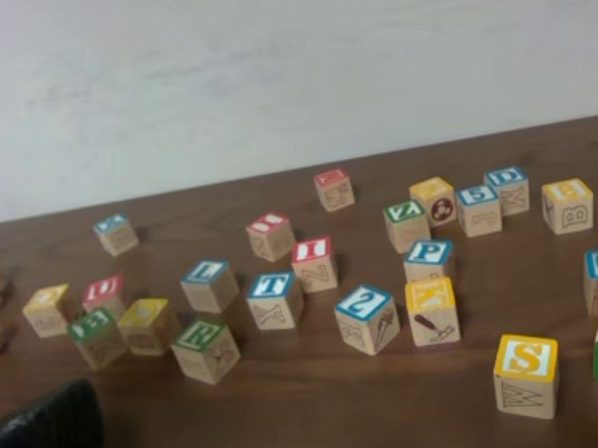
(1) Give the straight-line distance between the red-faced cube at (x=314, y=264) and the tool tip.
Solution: approx. 12.2 inches
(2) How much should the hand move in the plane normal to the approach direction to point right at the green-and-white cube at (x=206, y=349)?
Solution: 3.9 inches to the left, 5.5 inches down
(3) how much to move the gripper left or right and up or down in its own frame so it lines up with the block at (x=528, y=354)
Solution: 3.6 inches to the right, 4.1 inches down
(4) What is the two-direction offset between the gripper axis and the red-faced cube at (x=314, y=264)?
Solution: 1.4 inches to the left, 4.6 inches down
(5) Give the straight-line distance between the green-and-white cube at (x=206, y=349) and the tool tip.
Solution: approx. 10.5 inches
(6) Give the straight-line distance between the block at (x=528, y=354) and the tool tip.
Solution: approx. 8.2 inches
